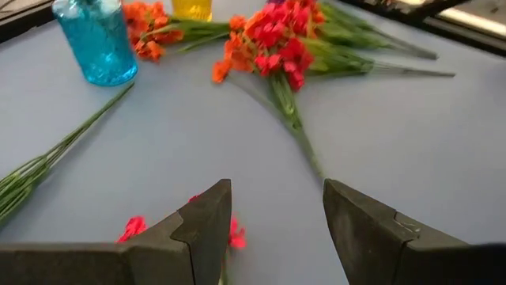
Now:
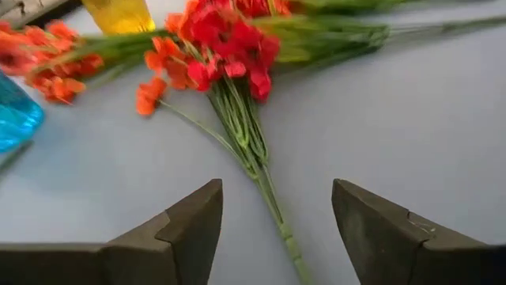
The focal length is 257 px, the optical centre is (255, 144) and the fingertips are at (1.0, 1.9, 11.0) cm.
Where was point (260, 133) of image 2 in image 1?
[298, 109]
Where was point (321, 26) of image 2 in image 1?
[337, 51]
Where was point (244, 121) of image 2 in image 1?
[291, 99]
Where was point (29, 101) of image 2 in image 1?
[131, 53]
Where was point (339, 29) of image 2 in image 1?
[346, 56]
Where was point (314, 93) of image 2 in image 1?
[327, 92]
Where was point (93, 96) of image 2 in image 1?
[172, 60]
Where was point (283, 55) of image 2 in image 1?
[313, 64]
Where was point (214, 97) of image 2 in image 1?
[271, 81]
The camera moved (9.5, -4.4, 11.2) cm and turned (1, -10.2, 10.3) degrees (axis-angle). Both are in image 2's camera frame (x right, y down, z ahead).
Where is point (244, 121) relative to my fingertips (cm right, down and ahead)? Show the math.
Same point in image 1: (291, 99)
Lens distortion: small
With the camera's turn undone = (291, 99) rotated by (-1, 10.2, -10.3) degrees = (330, 92)
Parallax in x = 330 - 244 = 86 px
Pixels from centre = 330 - 255 = 75 px
Depth = (focal length * move right - pixels from centre * move ahead) / parallax = (257 * 9.5 - 75 * 11.2) / 86 = (2441.5 - 840) / 86 = 1601.5 / 86 = 18.6 cm
Right of the camera = (x - centre x) * depth / focal length = (244 - 255) * 18.6 / 257 = -0.8 cm
Down from the camera = (y - centre y) * depth / focal length = (121 - 144) * 18.6 / 257 = -1.7 cm
Offset = (right, down, depth) - fingertips = (-0.8, -1.7, 18.6) - (1.0, 1.9, 11.0) = (-1.8, -3.6, 7.6) cm
Between the fingers? no
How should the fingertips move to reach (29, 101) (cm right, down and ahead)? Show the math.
Same point in image 1: (131, 53)
Lens distortion: small
With the camera's turn undone = (131, 53) rotated by (-1, 10.2, -10.3) degrees = (171, 82)
Parallax in x = 171 - 29 = 142 px
Pixels from centre = 171 - 255 = -84 px
Depth = (focal length * move right - pixels from centre * move ahead) / parallax = (257 * 9.5 - (-84) * 11.2) / 142 = (2441.5 - (-940.8)) / 142 = 3382.3 / 142 = 23.8 cm
Right of the camera ≈ -21.2 cm
Down from the camera ≈ -4.0 cm
Offset = (right, down, depth) - fingertips = (-21.2, -4.0, 23.8) - (1.0, 1.9, 11.0) = (-22.2, -5.9, 12.8) cm
Between the fingers? no
